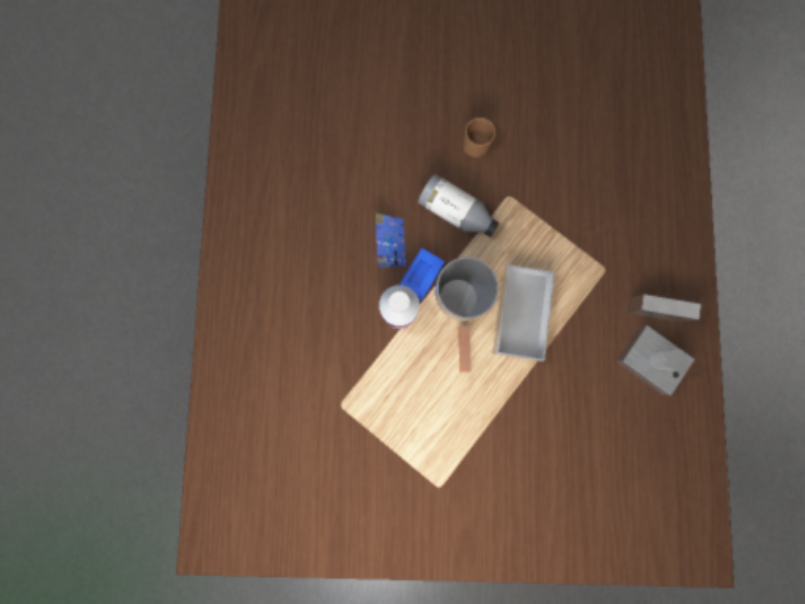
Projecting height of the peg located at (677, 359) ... 5.1 centimeters
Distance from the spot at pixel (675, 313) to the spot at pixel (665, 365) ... 9.1 centimeters
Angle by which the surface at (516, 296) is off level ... 0°
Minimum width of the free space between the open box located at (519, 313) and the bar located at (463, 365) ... 4.0 centimeters
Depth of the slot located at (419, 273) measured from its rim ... 1.0 centimeters
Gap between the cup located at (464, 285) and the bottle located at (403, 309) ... 2.7 centimeters
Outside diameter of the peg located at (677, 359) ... 3.3 centimeters
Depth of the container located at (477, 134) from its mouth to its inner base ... 4.2 centimeters
